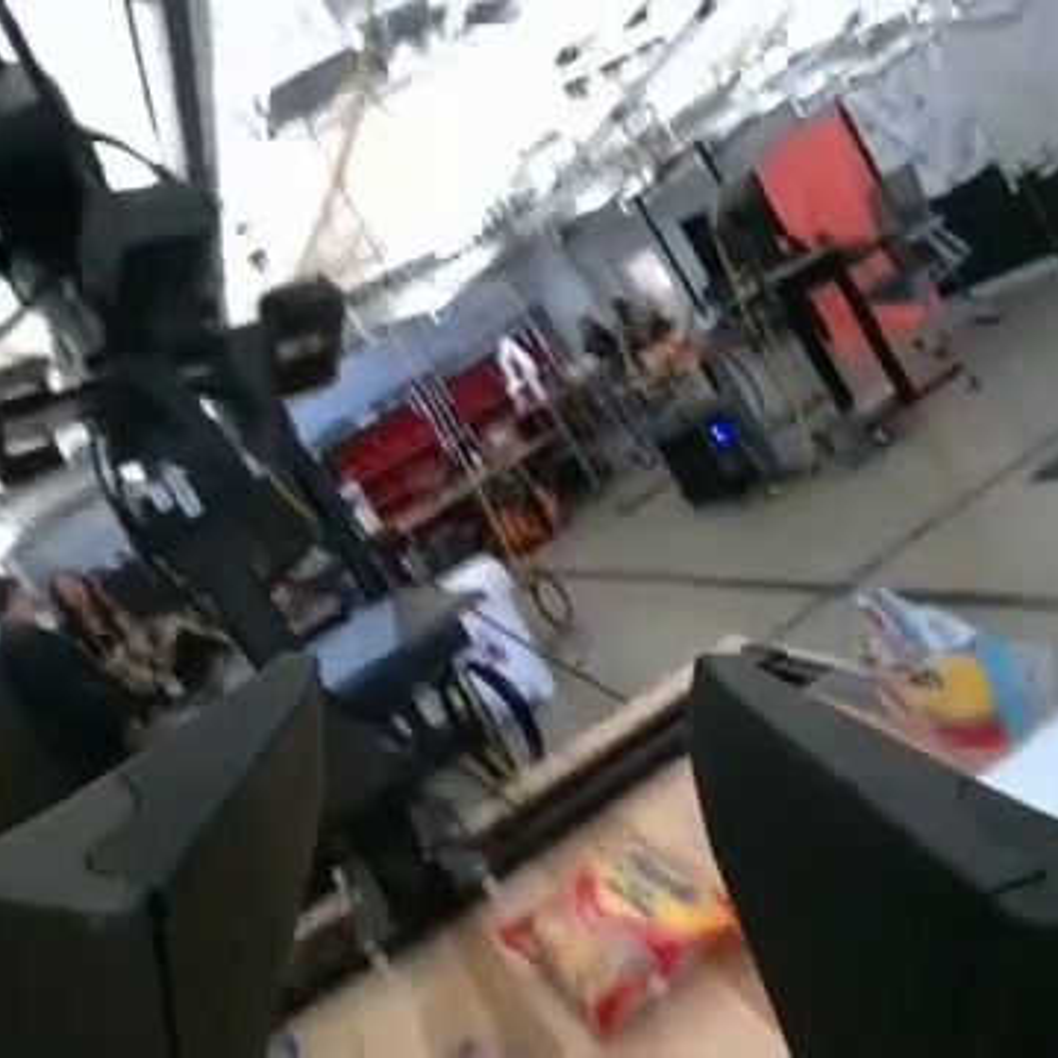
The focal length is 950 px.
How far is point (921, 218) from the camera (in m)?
4.699
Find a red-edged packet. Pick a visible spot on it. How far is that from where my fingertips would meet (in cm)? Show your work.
Where the fingertips would meet: at (514, 694), depth ~ 10.9 cm
Red-edged packet: at (636, 915), depth ~ 57.9 cm
Ahead = object depth - fingertip depth = 57.9 - 10.9 = 47.0 cm
Right of the fingertips ~ 12.1 cm
Down from the fingertips ~ 21.6 cm
Distance = sqrt(ahead**2 + right**2 + down**2) = sqrt(47.0**2 + 12.1**2 + 21.6**2) = 53.1 cm
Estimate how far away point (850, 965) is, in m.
0.073
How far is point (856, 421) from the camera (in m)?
4.486
